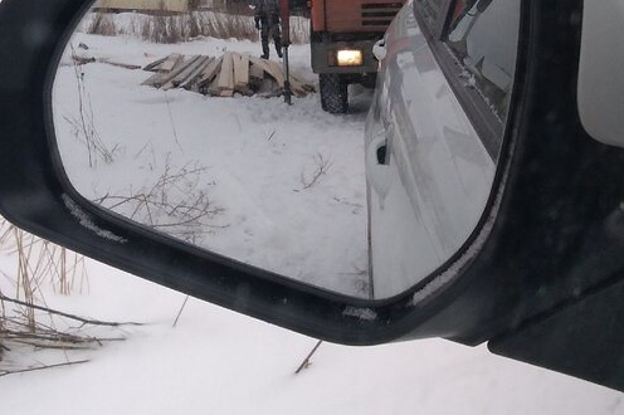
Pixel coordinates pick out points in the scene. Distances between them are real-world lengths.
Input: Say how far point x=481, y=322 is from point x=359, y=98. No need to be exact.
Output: 6 inches
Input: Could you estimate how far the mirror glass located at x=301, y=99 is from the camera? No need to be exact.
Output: 17 inches
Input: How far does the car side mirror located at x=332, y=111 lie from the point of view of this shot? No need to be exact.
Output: 17 inches
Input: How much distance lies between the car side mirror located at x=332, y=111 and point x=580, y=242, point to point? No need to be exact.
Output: 6 inches
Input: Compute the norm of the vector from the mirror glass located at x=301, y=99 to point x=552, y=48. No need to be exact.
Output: 6 inches
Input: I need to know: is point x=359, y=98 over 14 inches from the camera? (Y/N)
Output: Y
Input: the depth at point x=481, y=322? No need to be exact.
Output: 13 inches
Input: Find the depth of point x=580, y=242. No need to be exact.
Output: 12 inches
